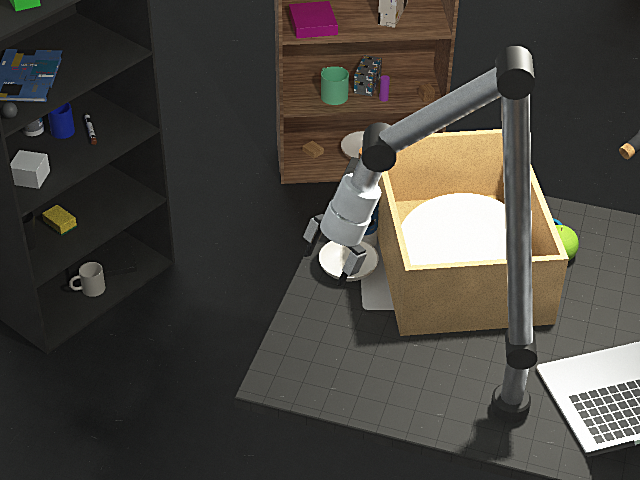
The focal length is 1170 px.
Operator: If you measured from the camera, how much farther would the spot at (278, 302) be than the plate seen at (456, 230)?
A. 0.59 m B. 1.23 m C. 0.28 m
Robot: B. 1.23 m
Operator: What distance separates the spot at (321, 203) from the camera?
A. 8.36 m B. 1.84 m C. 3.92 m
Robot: C. 3.92 m
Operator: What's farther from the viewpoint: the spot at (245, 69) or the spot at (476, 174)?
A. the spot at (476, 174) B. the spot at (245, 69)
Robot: B. the spot at (245, 69)
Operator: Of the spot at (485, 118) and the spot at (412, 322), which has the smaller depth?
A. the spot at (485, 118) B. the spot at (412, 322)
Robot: B. the spot at (412, 322)
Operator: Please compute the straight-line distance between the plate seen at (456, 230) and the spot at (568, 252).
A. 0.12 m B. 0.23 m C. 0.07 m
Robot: B. 0.23 m
